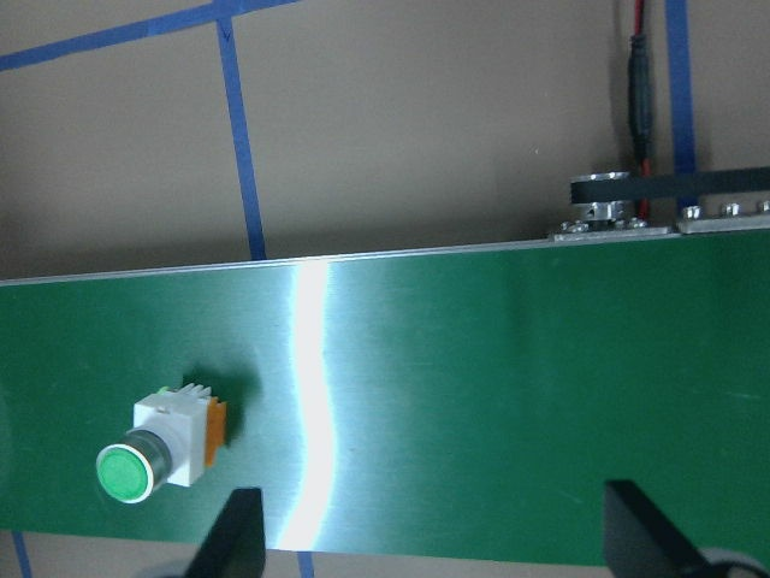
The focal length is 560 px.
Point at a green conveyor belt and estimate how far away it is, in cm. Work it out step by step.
Location: (437, 403)
Opposite edges: (384, 257), (386, 552)
Apparent size = sqrt((386 - 384)^2 + (552 - 257)^2) = 295 px
Physical size ≈ 14.6 cm
Depth = focal length * physical size / apparent size = 560 * 14.6 / 295 = 27.7 cm
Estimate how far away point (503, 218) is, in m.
0.31
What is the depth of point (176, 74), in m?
0.34
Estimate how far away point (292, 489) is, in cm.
28.4
